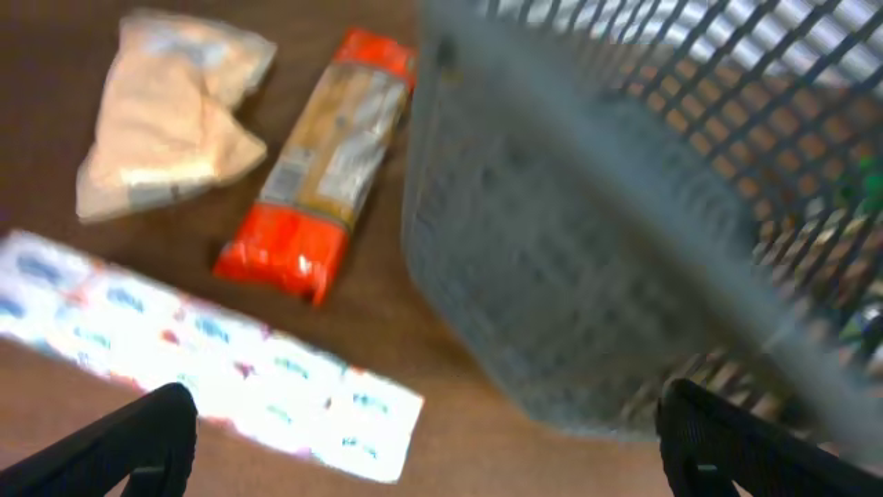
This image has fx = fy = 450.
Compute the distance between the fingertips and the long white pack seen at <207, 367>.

~22.2 cm

